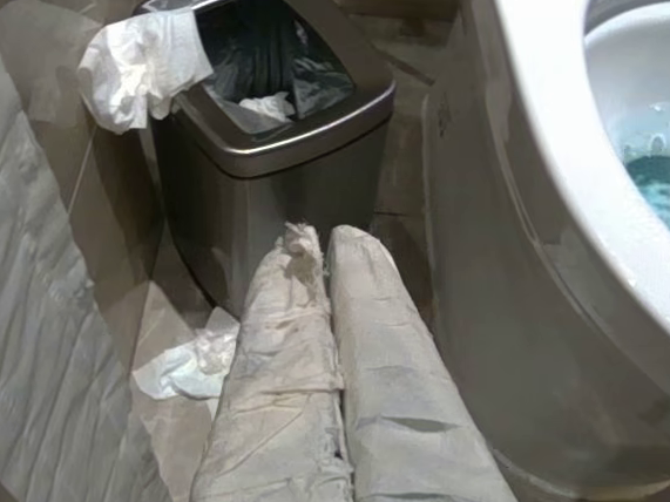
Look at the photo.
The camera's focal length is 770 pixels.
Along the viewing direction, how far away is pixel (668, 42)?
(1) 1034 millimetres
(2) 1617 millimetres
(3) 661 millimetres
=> (3)
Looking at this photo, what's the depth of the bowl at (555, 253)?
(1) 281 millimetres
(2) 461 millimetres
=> (2)
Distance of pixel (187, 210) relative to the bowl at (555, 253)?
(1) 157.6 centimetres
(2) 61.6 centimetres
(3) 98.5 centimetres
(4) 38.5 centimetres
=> (4)
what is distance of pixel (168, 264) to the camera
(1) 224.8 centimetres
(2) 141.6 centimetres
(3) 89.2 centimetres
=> (3)
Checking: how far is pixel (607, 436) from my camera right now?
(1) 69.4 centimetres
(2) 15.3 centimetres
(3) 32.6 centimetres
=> (1)
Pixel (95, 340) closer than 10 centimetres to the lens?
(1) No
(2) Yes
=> (1)
